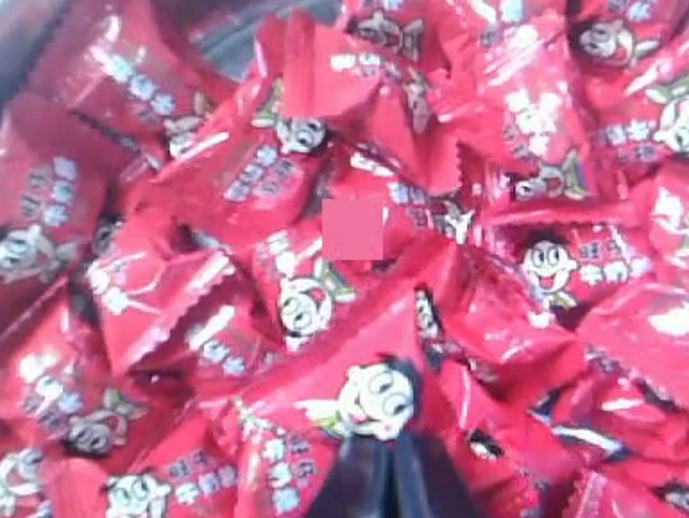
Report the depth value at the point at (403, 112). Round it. 16 cm
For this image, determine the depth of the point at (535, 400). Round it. 17 cm
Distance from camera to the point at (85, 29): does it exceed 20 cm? no
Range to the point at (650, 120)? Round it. 16 cm
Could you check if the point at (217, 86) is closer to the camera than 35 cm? yes
